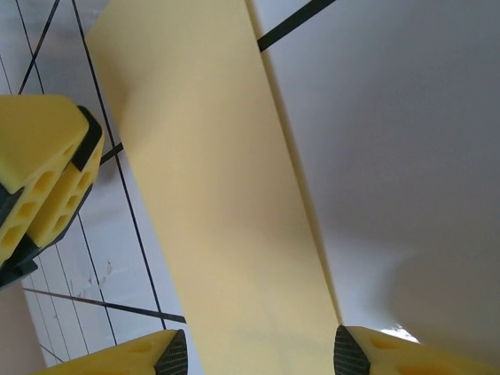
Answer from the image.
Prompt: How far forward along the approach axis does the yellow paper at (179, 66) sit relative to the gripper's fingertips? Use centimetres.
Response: Roughly 8.4 centimetres.

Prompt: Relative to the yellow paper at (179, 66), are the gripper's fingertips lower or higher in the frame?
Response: Lower.

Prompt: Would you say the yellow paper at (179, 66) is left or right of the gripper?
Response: Left.

